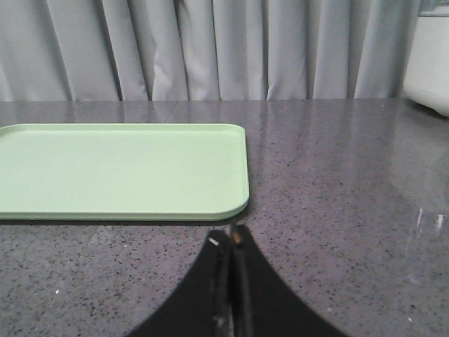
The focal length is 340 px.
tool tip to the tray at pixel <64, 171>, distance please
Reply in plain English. The distance from the fingertips to the tray at pixel <64, 171> is 0.338 meters.
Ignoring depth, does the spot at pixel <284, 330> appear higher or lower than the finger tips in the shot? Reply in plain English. In the shot, the spot at pixel <284, 330> appears lower than the finger tips.
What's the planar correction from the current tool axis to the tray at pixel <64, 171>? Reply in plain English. Aligning the claw with the tray at pixel <64, 171> in the gripper's own frame takes 0.186 meters left and 0.082 meters down.
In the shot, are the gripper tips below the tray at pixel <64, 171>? Yes.
